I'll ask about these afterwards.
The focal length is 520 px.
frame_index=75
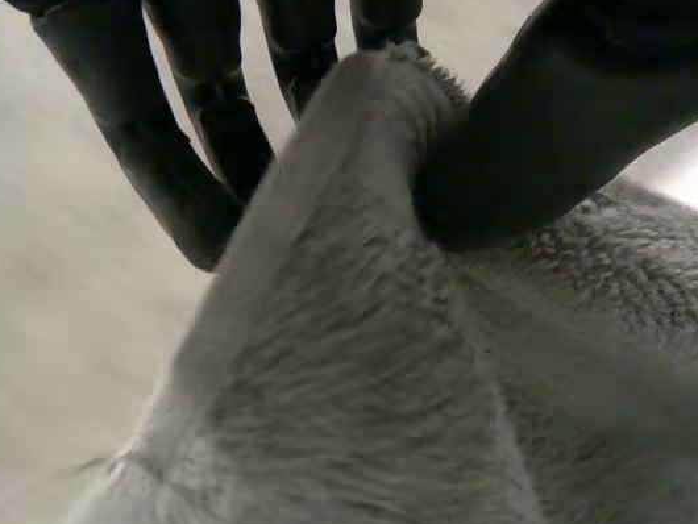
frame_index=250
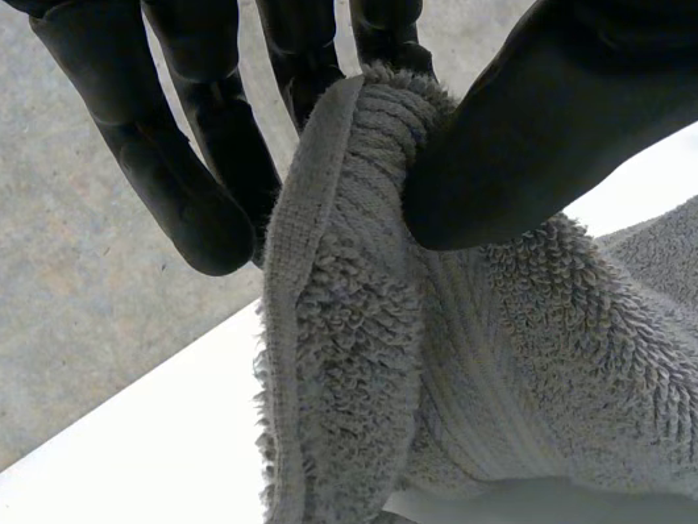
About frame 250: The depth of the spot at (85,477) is 0.50 metres.
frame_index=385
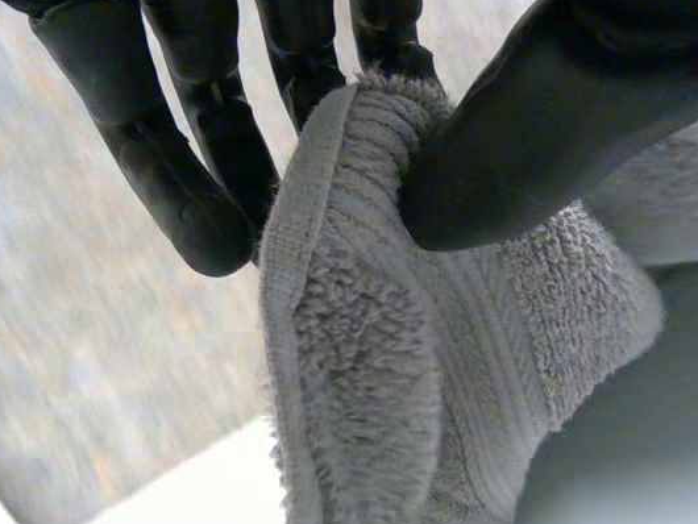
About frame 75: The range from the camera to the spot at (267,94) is 0.62 metres.
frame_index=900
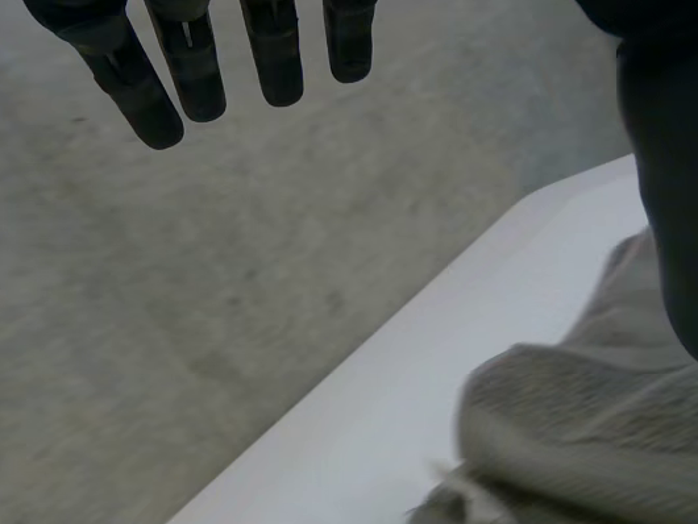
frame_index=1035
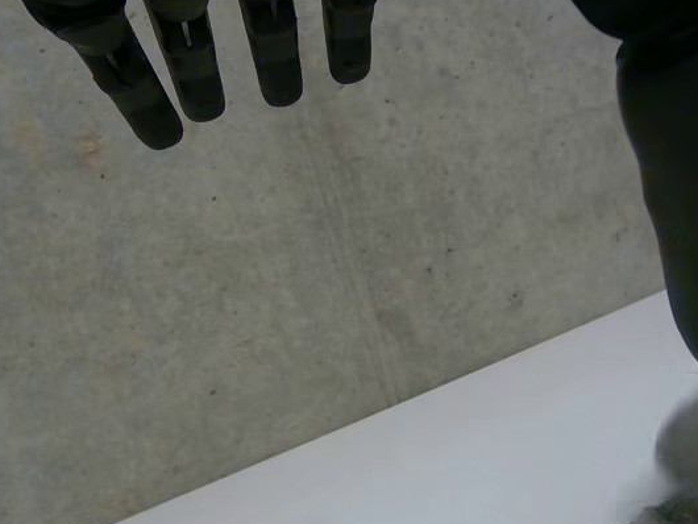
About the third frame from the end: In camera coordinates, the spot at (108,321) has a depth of 0.57 metres.
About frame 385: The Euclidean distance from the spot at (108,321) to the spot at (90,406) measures 0.10 metres.
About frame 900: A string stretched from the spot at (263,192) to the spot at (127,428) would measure 0.33 metres.
